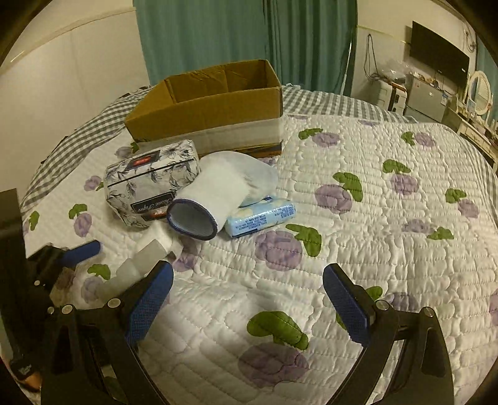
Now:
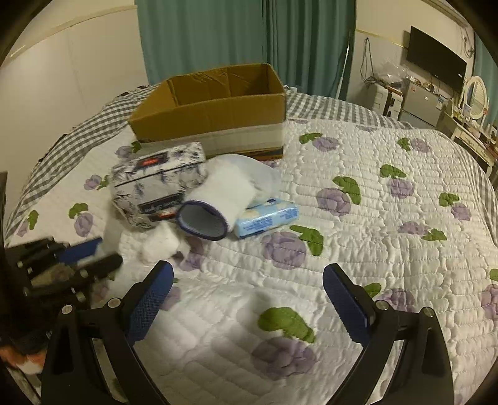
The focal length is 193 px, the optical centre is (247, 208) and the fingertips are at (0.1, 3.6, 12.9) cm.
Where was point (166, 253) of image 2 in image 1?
[160, 253]
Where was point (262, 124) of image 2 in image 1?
[257, 119]
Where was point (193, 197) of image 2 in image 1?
[182, 195]
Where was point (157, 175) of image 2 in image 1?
[148, 174]
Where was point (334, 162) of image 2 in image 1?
[334, 157]
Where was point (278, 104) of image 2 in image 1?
[273, 99]
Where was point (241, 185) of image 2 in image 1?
[234, 183]
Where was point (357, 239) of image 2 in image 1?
[358, 238]
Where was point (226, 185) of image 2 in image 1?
[217, 182]
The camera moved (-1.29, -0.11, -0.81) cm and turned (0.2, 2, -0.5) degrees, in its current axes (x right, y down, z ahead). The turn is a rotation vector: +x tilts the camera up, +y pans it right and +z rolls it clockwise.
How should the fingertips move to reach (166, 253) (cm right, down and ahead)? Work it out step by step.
In image 1: (160, 253)
Lens distortion: too large to triangulate
Depth: about 18.6 cm
Right of the camera: about -8.5 cm
Down from the camera: about 4.7 cm
Offset = (right, down, depth) - fingertips = (-8.5, 4.7, 18.6) - (0.1, 3.6, 12.9) = (-8.6, 1.1, 5.7) cm
Between the fingers? no
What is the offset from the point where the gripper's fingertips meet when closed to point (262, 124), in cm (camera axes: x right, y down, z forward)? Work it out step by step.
In image 1: (257, 119)
Lens distortion: small
Without the rotation = (257, 119) rotated by (-0.2, -2, 0.5) degrees = (251, 120)
Parallax in x = 251 - 262 = -11 px
Pixels from centre = 251 - 247 = 4 px
Depth = (focal length * move right - pixels from centre * move ahead) / parallax = (193 * (-1.29) - 4 * (-0.81)) / (-11) = (-248.97 - (-3.24)) / (-11) = -245.73 / (-11) = 22.3 cm
Right of the camera: about 1.8 cm
Down from the camera: about -10.6 cm
Offset = (right, down, depth) - fingertips = (1.8, -10.6, 22.3) - (0.1, 3.6, 12.9) = (1.7, -14.2, 9.4) cm
Between the fingers? no
